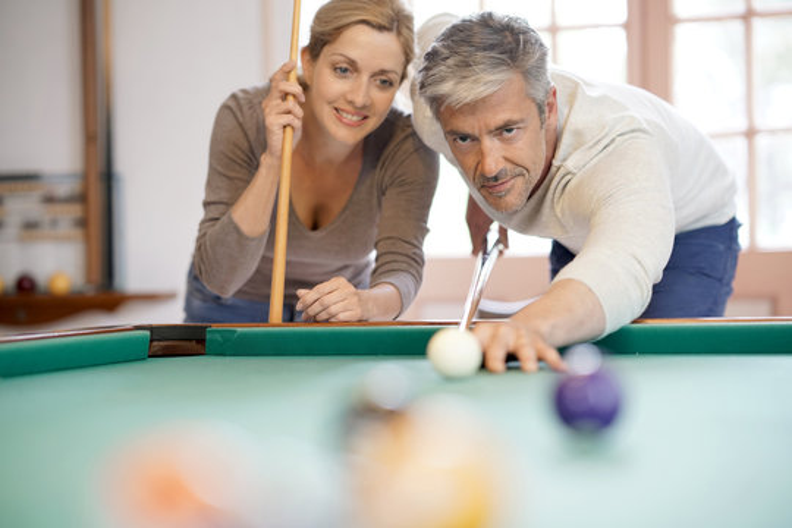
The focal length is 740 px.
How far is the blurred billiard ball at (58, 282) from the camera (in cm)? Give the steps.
Endpoints: (47, 283), (72, 283)
Physical size ≈ 13.0 cm
Apparent size = 72 - 47 = 25 px
Depth = focal length · physical size / apparent size = 740 · 13.0 / 25 = 384.8 cm
